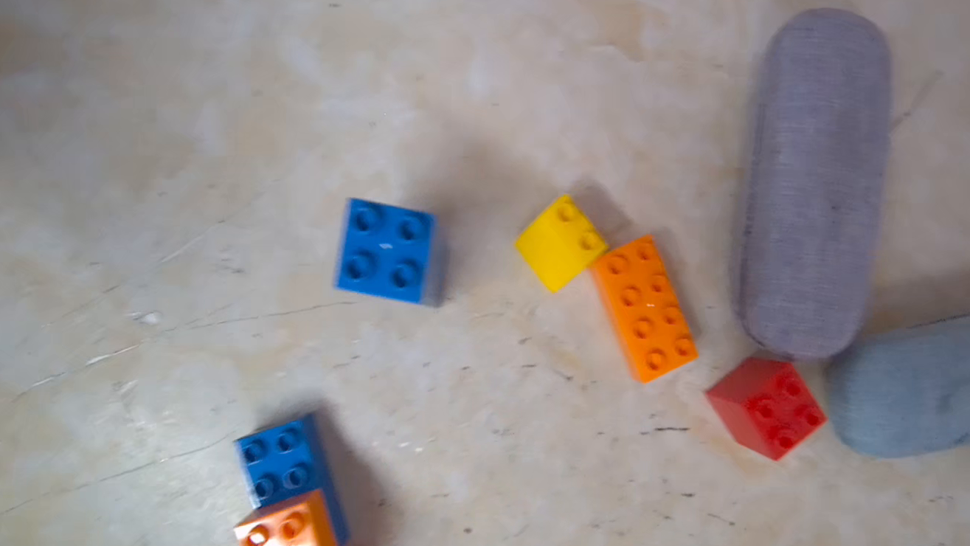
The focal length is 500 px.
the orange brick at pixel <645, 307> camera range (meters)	0.250
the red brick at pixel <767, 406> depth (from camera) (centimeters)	23.5
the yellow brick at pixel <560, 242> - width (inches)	1.4
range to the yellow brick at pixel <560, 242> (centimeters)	23.6
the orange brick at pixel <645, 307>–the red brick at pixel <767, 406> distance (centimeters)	7.1
